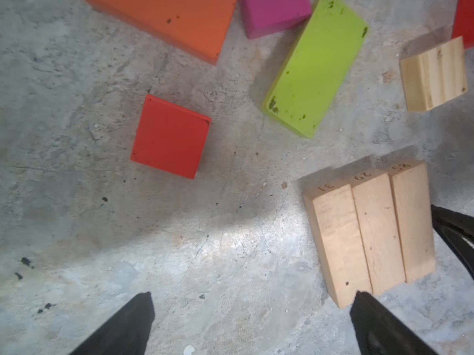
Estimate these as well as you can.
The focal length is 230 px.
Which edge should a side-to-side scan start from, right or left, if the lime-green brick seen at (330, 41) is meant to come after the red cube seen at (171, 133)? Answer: Left.
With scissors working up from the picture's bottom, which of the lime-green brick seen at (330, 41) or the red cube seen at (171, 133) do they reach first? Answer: The red cube.
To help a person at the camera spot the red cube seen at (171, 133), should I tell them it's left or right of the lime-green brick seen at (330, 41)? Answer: Left.
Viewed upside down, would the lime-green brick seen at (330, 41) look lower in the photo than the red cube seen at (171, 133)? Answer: Yes.
